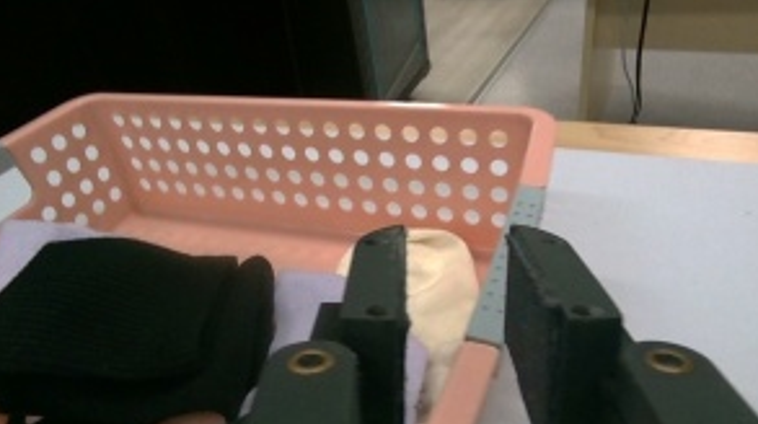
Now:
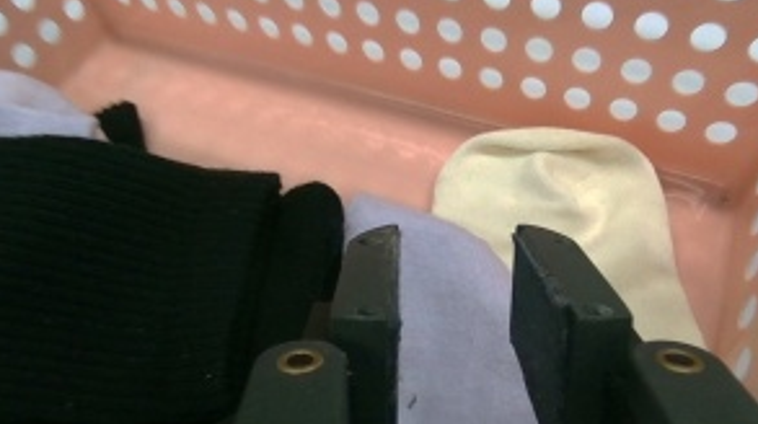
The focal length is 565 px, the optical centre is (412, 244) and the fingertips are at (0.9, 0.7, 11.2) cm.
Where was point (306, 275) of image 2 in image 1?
[249, 322]
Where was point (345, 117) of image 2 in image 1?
[283, 242]
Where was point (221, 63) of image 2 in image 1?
[205, 221]
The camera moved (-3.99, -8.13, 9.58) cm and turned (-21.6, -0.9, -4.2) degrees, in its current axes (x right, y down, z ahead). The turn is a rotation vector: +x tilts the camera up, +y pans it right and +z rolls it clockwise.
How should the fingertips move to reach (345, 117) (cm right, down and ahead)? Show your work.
In image 1: (283, 242)
Lens distortion: small
Corrected for the turn = (283, 242) rotated by (21.6, 0.9, 4.2) degrees = (291, 8)
Parallax in y = 8 - 117 = -109 px
Pixels from centre = 8 - 244 = -236 px
Depth = (focal length × move down - pixels from centre × move ahead) / parallax = (565 × (-8.13) - (-236) × 9.58) / (-109) = (-4593.45 - (-2260.88)) / (-109) = -2332.57 / (-109) = 21.4 cm
Right of the camera = (x - centre x) × depth / focal length = (345 - 412) × 21.4 / 565 = -2.5 cm
Down from the camera = (y - centre y) × depth / focal length = (117 - 244) × 21.4 / 565 = -4.8 cm
Offset = (right, down, depth) - fingertips = (-2.5, -4.8, 21.4) - (0.9, 0.7, 11.2) = (-3.4, -5.5, 10.2) cm
Would the fingertips close on that exact spot? no
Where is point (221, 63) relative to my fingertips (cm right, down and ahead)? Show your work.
In image 1: (205, 221)
Lens distortion: small
Corrected for the turn = (205, 221) rotated by (21.6, 0.9, 4.2) degrees = (206, -23)
Parallax in y = -23 - 63 = -86 px
Pixels from centre = -23 - 244 = -267 px
Depth = (focal length × move down - pixels from centre × move ahead) / parallax = (565 × (-8.13) - (-267) × 9.58) / (-86) = (-4593.45 - (-2557.86)) / (-86) = -2035.59 / (-86) = 23.7 cm
Right of the camera ≈ -8.1 cm
Down from the camera ≈ -7.7 cm
Offset = (right, down, depth) - fingertips = (-8.1, -7.7, 23.7) - (0.9, 0.7, 11.2) = (-9.0, -8.4, 12.5) cm
Would the fingertips close on that exact spot? no
